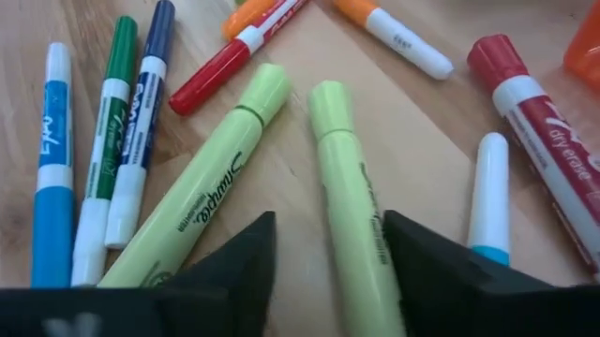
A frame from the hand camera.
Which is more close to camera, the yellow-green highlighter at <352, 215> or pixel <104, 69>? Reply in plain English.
When the yellow-green highlighter at <352, 215> and pixel <104, 69> are compared by distance to the camera, the closer is the yellow-green highlighter at <352, 215>.
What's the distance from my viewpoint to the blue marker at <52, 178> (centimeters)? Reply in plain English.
Along the camera's viewing axis, the blue marker at <52, 178> is 10.4 cm out.
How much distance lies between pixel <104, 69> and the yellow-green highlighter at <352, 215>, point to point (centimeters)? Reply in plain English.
The distance of pixel <104, 69> from the yellow-green highlighter at <352, 215> is about 12.8 cm.
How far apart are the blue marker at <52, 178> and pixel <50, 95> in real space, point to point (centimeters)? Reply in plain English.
In the real scene, the blue marker at <52, 178> and pixel <50, 95> are separated by 4.0 cm, point to point.
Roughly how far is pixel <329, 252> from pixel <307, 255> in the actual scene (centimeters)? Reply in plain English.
A straight line from pixel <329, 252> to pixel <307, 255> would be 0.7 cm long.
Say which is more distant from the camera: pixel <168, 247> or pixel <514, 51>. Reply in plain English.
Comparing pixel <168, 247> with pixel <514, 51>, the object at greater depth is pixel <514, 51>.
